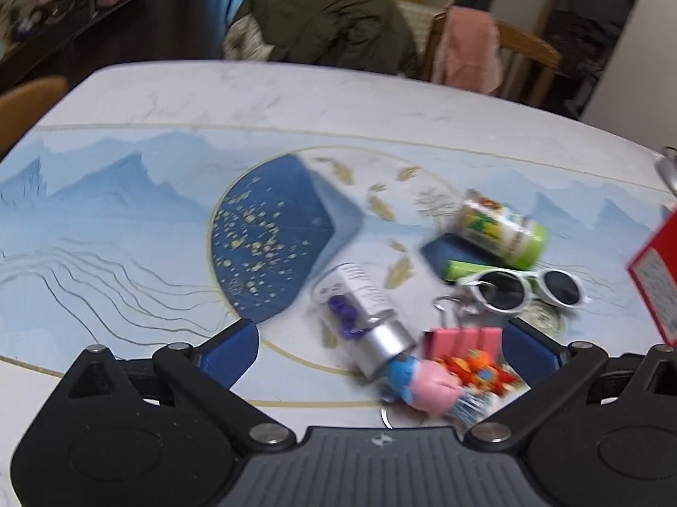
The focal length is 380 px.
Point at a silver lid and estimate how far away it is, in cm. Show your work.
Pixel: (386, 340)
Opposite edges: (356, 365), (405, 328)
Size in pixels = √((405 - 356)² + (365 - 328)²) = 61 px
Actual size ≈ 3.6 cm
Depth = focal length × actual size / size in pixels = 380 × 3.6 / 61 = 22.4 cm
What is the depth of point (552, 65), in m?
1.040
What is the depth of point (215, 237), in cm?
27.9
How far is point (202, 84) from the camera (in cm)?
43.6
